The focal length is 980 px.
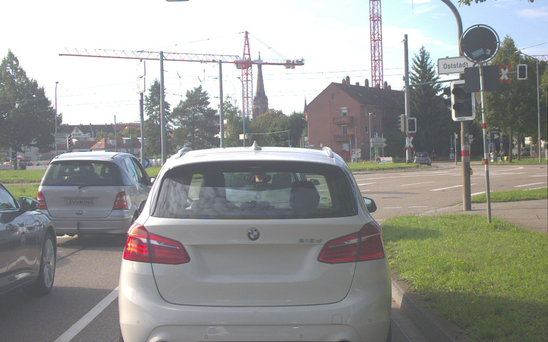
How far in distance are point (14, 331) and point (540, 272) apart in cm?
550

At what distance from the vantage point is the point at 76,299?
33.9 ft

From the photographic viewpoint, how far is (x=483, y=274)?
10708 millimetres

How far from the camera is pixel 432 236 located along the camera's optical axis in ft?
49.9

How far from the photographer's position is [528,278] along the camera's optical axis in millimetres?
9981

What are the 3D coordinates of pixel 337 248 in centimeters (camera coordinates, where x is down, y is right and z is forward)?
(48, 39, 589)

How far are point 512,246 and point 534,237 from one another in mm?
1085

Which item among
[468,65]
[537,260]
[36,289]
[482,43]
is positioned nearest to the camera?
[36,289]

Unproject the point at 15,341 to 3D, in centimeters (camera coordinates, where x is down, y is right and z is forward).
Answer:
(142, -210, 800)

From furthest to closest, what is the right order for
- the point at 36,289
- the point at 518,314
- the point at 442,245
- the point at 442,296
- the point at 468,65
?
the point at 468,65 → the point at 442,245 → the point at 36,289 → the point at 442,296 → the point at 518,314

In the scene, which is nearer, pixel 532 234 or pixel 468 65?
pixel 532 234

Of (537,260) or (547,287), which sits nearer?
(547,287)

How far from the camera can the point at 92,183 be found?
15.6 m

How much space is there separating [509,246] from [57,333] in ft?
23.8

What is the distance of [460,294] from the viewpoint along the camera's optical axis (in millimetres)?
9299

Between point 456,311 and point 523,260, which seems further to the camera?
point 523,260

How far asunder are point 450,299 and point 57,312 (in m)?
3.78

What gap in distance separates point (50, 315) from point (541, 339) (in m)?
4.64

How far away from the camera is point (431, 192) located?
3333 cm

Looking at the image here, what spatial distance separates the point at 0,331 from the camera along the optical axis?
27.8 ft

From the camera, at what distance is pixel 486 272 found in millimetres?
10746

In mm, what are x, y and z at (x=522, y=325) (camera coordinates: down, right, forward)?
(1211, 1929, 7548)

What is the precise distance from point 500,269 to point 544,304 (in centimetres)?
277
